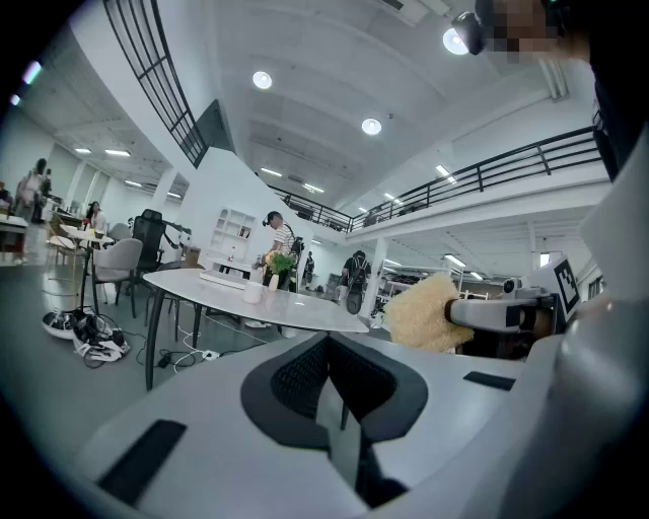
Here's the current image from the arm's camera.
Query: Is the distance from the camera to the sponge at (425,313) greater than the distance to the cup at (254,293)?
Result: no
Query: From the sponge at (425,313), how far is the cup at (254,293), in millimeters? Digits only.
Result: 657
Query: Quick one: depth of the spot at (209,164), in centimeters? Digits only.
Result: 304.0
